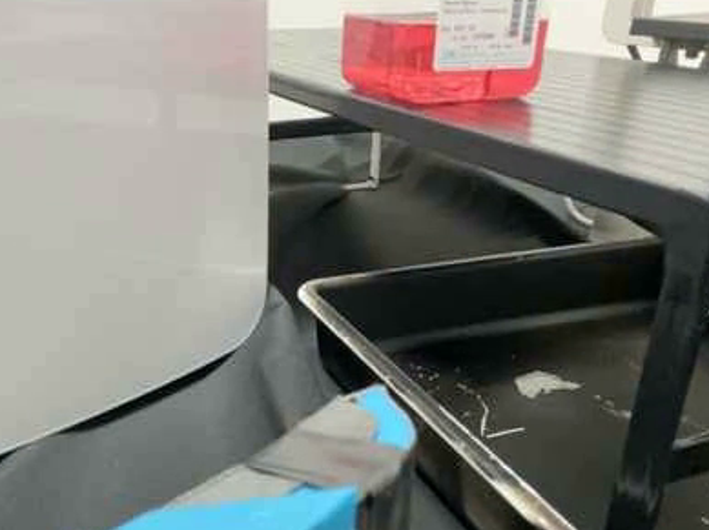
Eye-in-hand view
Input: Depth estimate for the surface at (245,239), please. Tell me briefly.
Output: Approximately 0.387 metres.
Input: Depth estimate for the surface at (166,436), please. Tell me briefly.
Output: Approximately 0.338 metres.
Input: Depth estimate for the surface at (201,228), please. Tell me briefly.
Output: Approximately 0.363 metres.
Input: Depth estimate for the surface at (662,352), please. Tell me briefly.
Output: Approximately 0.230 metres.
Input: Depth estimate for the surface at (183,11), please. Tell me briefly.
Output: Approximately 0.329 metres.
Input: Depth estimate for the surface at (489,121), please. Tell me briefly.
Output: Approximately 0.315 metres.
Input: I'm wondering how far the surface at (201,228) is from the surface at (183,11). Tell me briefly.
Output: Looks like 0.091 metres.
